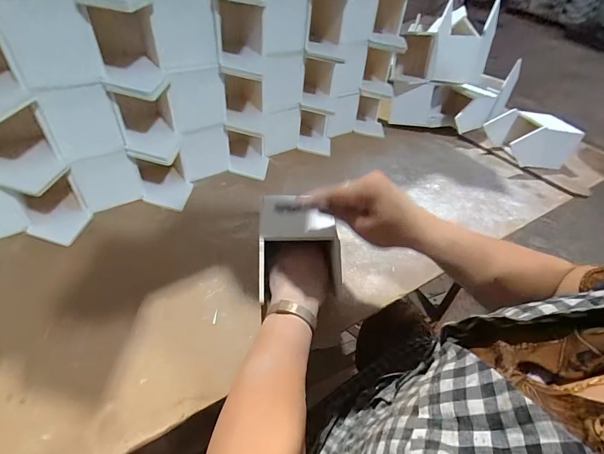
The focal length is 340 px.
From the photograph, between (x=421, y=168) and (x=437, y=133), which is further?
(x=437, y=133)

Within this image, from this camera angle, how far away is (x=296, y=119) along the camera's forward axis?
2.201 ft

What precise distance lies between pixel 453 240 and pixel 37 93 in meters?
0.495

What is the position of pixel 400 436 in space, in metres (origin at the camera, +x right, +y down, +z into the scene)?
(0.057, 0.121, 0.195)

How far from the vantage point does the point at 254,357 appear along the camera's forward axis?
0.970ft

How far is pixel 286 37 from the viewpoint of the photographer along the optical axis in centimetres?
69.6

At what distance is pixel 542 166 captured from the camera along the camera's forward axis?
2.275ft

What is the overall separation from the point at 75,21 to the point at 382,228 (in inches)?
15.83

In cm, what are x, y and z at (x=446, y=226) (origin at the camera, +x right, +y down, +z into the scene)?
(14.2, 0.0, 32.8)

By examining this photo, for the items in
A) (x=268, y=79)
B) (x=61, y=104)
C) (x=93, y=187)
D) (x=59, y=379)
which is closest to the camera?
(x=59, y=379)

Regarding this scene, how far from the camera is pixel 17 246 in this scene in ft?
1.508

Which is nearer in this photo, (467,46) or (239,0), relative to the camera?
(239,0)

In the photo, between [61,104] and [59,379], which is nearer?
[59,379]

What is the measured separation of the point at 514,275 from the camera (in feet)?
1.130

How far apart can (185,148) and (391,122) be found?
51.1 cm

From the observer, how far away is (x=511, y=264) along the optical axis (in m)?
0.345

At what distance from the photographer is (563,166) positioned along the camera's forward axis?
69.9 cm

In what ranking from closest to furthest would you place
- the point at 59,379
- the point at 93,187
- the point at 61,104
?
the point at 59,379
the point at 61,104
the point at 93,187

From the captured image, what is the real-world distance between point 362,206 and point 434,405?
0.582ft

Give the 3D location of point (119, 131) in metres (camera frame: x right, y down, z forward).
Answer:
(-0.257, -0.135, 0.474)

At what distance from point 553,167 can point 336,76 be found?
49.2cm

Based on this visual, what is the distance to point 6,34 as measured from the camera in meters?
0.350

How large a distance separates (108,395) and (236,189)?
36.2cm
